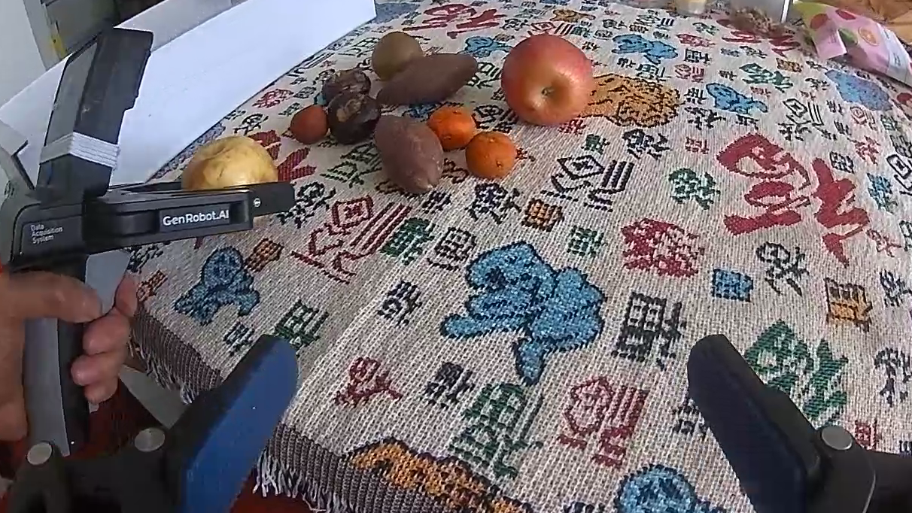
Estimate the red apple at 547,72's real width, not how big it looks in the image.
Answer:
Looks like 0.065 metres.
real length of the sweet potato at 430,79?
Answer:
I'd guess 0.073 metres.
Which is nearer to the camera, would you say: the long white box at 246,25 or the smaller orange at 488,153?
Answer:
The smaller orange is in front.
